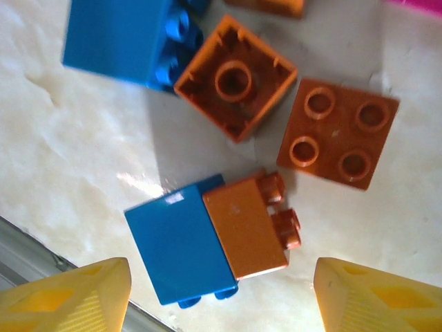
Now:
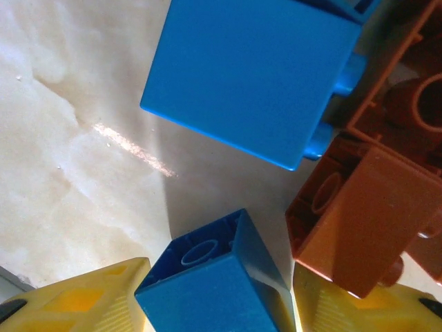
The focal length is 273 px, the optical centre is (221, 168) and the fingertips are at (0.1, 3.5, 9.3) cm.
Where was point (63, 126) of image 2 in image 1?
[43, 107]
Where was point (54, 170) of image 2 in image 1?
[40, 141]
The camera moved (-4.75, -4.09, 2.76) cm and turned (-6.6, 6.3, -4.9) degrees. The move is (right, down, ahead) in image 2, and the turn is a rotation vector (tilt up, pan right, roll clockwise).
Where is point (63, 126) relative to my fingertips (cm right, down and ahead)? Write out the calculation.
Match in image 1: (43, 107)
Lens distortion: small
Without the rotation = (43, 107) rotated by (6.6, -6.3, 4.9) degrees = (-3, 48)
Disparity in y = 48 - 126 = -78 px
Pixels from centre = 48 - 168 = -120 px
Depth = (focal length · move down - pixels from centre · move ahead) / disparity = (273 · (-4.09) - (-120) · 2.76) / (-78) = (-1116.57 - (-331.2)) / (-78) = -785.37 / (-78) = 10.1 cm
Right of the camera = (x - centre x) · depth / focal length = (63 - 221) · 10.1 / 273 = -5.8 cm
Down from the camera = (y - centre y) · depth / focal length = (126 - 168) · 10.1 / 273 = -1.6 cm
From the fingertips = (right, down, depth) - fingertips = (-5.8, -1.6, 10.1) - (0.1, 3.5, 9.3) = (-5.9, -5.1, 0.8) cm
Between the fingers? no
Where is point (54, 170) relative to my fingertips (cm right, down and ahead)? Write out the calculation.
Match in image 1: (40, 141)
Lens distortion: small
Without the rotation = (40, 141) rotated by (6.6, -6.3, 4.9) degrees = (-7, 86)
Disparity in y = 86 - 170 = -84 px
Pixels from centre = 86 - 168 = -82 px
Depth = (focal length · move down - pixels from centre · move ahead) / disparity = (273 · (-4.09) - (-82) · 2.76) / (-84) = (-1116.57 - (-226.32)) / (-84) = -890.25 / (-84) = 10.6 cm
Right of the camera = (x - centre x) · depth / focal length = (54 - 221) · 10.6 / 273 = -6.5 cm
Down from the camera = (y - centre y) · depth / focal length = (170 - 168) · 10.6 / 273 = 0.1 cm
From the fingertips = (right, down, depth) - fingertips = (-6.5, 0.1, 10.6) - (0.1, 3.5, 9.3) = (-6.6, -3.4, 1.3) cm
Between the fingers? no
